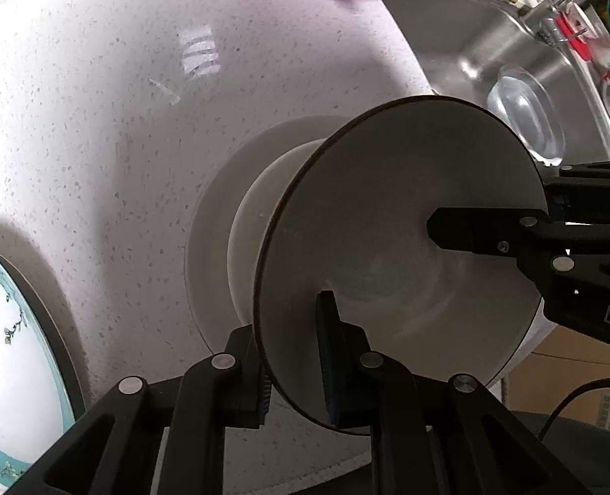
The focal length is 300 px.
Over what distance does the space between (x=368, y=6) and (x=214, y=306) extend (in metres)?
0.308

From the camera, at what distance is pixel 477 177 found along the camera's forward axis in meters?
0.127

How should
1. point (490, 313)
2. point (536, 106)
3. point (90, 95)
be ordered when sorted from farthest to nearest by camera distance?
point (536, 106) > point (90, 95) > point (490, 313)

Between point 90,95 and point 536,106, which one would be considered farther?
point 536,106

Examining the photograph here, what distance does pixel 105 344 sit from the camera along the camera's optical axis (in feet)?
0.601

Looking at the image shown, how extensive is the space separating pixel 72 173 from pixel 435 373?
0.266 meters

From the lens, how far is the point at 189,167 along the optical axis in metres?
0.197

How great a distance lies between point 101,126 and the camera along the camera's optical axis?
0.180 m

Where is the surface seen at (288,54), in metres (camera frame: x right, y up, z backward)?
(-0.013, 0.156, -0.215)

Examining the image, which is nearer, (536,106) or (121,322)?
(121,322)

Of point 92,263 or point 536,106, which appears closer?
point 92,263

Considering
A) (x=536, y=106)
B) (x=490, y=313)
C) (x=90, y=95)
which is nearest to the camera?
(x=490, y=313)

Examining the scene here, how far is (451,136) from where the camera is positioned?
11.1 centimetres

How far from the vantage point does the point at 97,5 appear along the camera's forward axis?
17.0 cm

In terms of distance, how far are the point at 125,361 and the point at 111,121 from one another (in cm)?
17.7

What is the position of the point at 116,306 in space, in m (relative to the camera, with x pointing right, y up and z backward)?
(-0.132, -0.044, -0.186)

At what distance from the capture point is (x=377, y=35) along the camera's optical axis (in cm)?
23.7

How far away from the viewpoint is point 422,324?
5.68 inches

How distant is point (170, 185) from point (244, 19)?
0.518 feet

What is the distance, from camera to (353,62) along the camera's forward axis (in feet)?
0.751

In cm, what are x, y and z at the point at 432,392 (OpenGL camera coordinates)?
(3.5, -4.0, -7.3)

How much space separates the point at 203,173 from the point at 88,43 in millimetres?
171
